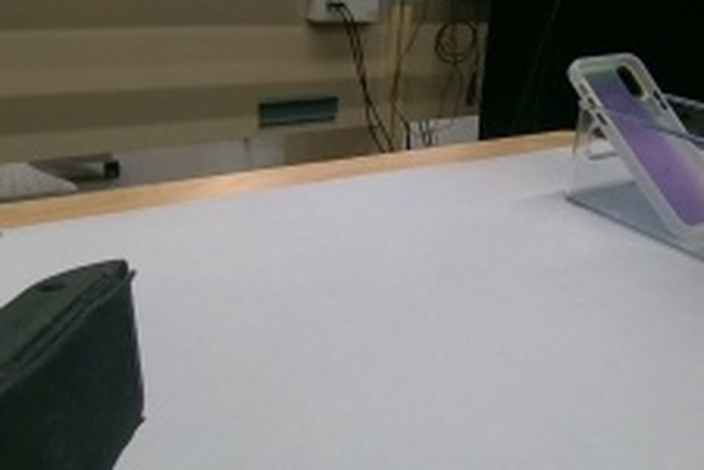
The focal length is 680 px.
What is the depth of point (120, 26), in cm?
132.6
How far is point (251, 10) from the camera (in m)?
1.45
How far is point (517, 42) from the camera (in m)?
1.46
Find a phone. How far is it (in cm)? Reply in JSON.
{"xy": [624, 101], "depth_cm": 48.2}
